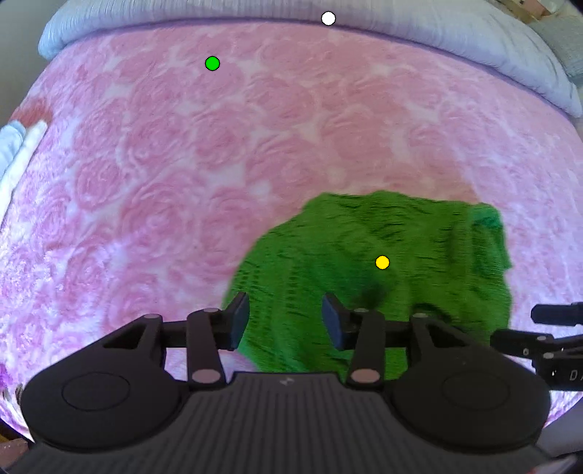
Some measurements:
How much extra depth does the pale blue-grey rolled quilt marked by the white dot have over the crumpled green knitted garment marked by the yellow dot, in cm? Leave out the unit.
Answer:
28.2
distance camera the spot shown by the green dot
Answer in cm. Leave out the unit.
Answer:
43.1
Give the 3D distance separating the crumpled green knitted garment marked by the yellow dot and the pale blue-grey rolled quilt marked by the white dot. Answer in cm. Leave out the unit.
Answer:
59.8
